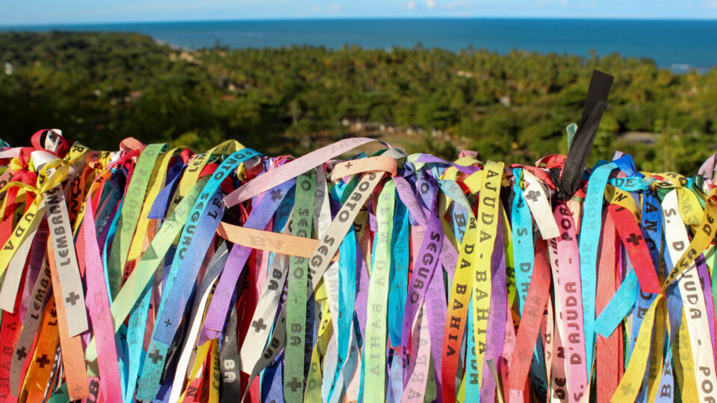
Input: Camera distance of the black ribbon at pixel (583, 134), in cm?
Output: Roughly 53.5 centimeters.
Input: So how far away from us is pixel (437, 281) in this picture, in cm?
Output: Roughly 56.4 centimeters.
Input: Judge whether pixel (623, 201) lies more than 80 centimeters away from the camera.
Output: No.
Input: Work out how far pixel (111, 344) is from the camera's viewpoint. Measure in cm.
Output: Roughly 57.6 centimeters.
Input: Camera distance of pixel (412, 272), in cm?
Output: Roughly 56.2 centimeters.
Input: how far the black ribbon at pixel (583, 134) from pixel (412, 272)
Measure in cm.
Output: Roughly 16.0 centimeters.
